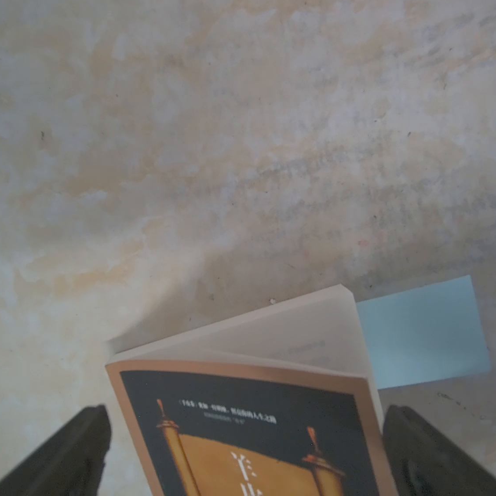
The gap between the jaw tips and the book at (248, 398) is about 0.036 metres.
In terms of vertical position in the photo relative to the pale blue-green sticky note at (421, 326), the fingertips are further down.
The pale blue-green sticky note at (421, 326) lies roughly 0.136 metres from the fingertips.
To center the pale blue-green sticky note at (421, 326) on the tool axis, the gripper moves 0.111 metres to the right and 0.032 metres down.
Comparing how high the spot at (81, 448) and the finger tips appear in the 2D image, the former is lower.
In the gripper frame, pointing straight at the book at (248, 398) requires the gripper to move down.
